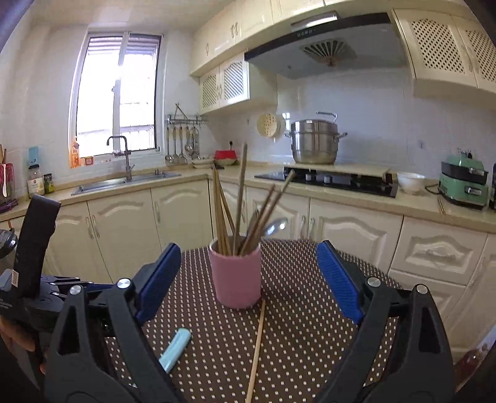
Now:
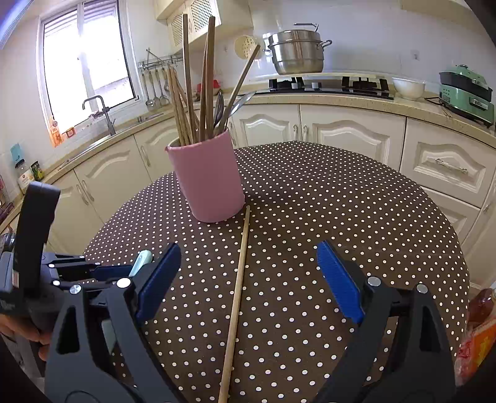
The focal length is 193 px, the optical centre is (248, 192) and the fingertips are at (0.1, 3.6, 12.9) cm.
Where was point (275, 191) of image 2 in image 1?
[285, 288]
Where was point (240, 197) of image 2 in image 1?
[259, 293]
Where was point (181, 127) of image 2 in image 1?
[220, 234]
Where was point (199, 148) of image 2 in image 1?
[238, 260]
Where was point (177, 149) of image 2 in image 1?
[219, 256]
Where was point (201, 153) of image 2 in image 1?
[238, 264]
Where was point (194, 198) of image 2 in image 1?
[223, 289]
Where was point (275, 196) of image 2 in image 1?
[285, 293]
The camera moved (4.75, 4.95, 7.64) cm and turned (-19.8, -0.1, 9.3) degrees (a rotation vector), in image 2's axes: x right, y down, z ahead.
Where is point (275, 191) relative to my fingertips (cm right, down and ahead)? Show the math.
Same point in image 1: (285, 288)
Lens distortion: too large to triangulate
Depth ≈ 28.1 cm
Right of the camera = (x − centre x) × depth / focal length = (275 − 248) × 28.1 / 193 = 3.9 cm
Down from the camera = (y − centre y) × depth / focal length = (191 − 192) × 28.1 / 193 = -0.1 cm
Offset = (right, down, depth) − fingertips = (3.9, -0.1, 28.1) − (0.1, 3.6, 12.9) = (3.8, -3.7, 15.2) cm
Between the fingers? no
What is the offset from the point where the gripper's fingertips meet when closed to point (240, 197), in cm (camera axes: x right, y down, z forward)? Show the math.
Same point in image 1: (259, 293)
Lens distortion: too large to triangulate
Depth ≈ 24.8 cm
Right of the camera = (x − centre x) × depth / focal length = (240 − 248) × 24.8 / 193 = -1.0 cm
Down from the camera = (y − centre y) × depth / focal length = (197 − 192) × 24.8 / 193 = 0.6 cm
Offset = (right, down, depth) − fingertips = (-1.0, 0.6, 24.8) − (0.1, 3.6, 12.9) = (-1.1, -3.0, 11.9) cm
Between the fingers? no
